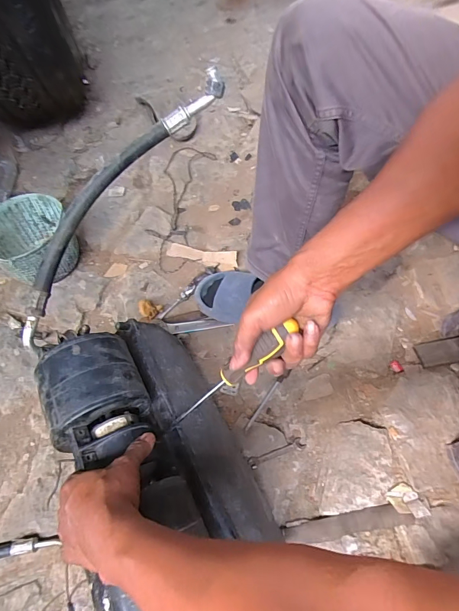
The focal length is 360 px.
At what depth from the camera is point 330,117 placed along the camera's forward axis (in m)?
0.38

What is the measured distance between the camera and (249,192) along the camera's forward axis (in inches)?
36.96

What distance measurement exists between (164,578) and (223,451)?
29.7 centimetres

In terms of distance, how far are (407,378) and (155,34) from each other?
132.3 centimetres

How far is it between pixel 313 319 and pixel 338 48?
0.26m

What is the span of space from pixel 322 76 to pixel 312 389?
51.8cm

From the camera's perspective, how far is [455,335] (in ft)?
2.36

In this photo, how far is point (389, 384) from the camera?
69.1cm

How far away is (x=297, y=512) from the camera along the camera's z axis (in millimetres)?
600

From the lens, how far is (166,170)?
95.0 cm

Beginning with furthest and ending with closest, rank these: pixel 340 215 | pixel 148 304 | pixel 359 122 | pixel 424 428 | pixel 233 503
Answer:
pixel 148 304
pixel 424 428
pixel 233 503
pixel 359 122
pixel 340 215

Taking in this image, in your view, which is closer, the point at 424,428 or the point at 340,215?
the point at 340,215

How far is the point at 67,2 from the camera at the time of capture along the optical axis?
4.308ft

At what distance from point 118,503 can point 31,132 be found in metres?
1.06

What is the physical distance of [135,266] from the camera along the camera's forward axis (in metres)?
0.84

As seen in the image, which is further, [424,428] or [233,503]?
[424,428]

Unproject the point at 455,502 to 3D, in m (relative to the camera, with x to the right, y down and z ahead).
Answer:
(0.367, 0.321, 0.588)

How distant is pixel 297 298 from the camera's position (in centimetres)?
35.9

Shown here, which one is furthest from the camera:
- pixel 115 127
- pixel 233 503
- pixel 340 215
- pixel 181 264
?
pixel 115 127

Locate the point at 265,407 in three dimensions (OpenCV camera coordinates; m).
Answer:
(0.067, 0.192, 0.682)

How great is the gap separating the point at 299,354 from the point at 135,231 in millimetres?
631

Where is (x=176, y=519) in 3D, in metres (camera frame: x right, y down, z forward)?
(-0.054, 0.218, 0.369)

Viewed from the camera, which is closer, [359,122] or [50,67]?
[359,122]
